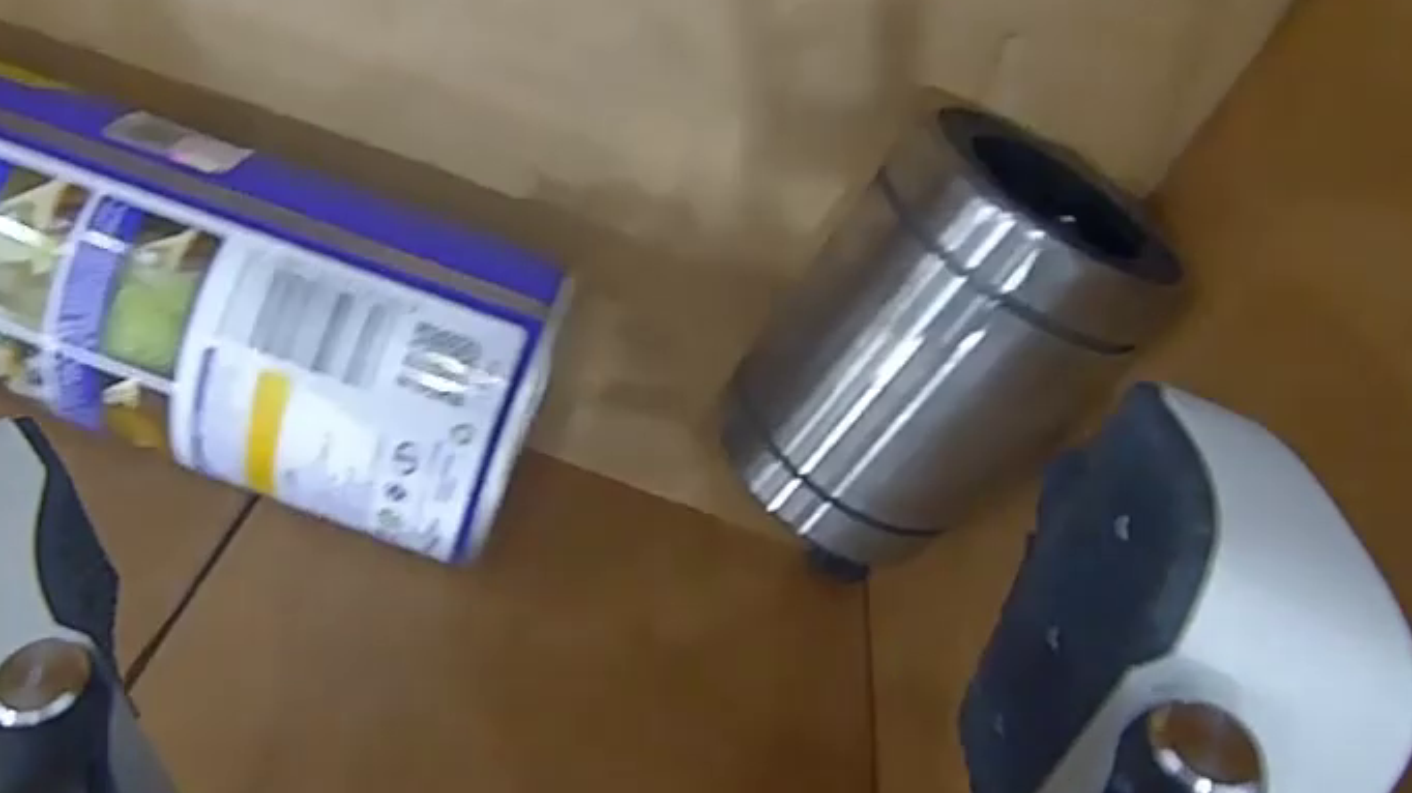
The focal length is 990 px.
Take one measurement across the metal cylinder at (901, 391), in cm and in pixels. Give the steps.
True span: about 8.4 cm
Edges: (789, 528), (1086, 166)
Apparent span = sqrt((1086 - 789)^2 + (528 - 166)^2) = 468 px
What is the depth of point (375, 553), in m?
0.215
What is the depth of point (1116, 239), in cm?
16.5
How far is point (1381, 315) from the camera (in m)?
0.116
